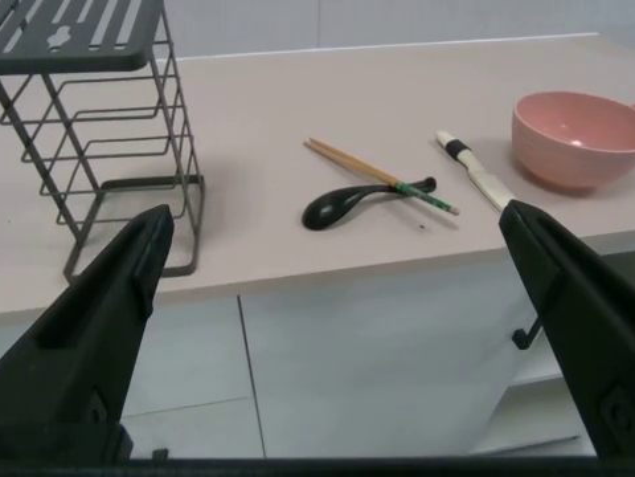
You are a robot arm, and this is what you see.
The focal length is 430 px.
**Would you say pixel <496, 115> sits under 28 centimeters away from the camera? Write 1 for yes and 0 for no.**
0

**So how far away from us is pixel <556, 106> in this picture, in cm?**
55.3 centimeters

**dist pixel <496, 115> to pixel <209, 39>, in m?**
0.529 meters

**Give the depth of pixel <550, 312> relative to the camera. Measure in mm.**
107 millimeters

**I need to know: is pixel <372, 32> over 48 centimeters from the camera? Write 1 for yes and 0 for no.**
1

